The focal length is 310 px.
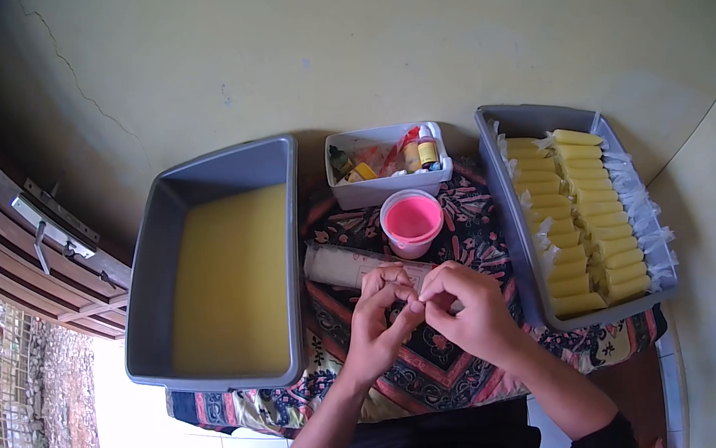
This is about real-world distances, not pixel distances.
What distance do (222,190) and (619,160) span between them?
76.9cm

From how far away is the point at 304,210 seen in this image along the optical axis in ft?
1.803

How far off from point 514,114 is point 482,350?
0.420 meters

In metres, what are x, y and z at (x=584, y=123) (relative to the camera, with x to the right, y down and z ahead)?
(0.455, -0.226, 0.482)

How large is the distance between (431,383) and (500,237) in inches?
10.49

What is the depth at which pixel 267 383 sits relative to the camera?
310mm

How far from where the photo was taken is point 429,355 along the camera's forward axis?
0.414 meters

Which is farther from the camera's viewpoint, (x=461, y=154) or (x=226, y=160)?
(x=461, y=154)

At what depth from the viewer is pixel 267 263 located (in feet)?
1.682

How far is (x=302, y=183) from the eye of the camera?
57.2 centimetres

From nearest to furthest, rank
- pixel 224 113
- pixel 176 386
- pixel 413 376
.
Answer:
1. pixel 176 386
2. pixel 413 376
3. pixel 224 113

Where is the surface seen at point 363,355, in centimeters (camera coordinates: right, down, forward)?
(0.5, 13.7, 30.0)

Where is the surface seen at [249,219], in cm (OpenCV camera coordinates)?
(-20.6, -1.1, 56.0)

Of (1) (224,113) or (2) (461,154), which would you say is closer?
(1) (224,113)

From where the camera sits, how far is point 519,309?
42.4cm

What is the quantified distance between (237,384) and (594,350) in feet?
1.804

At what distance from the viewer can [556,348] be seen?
38.7 centimetres

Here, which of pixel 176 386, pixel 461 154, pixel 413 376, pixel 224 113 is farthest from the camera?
pixel 461 154

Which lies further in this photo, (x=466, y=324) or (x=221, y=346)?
(x=221, y=346)

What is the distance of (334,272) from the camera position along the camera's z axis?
471mm

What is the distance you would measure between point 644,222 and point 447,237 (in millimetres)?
379

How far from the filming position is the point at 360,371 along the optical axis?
305 millimetres

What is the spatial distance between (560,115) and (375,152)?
37.7 centimetres
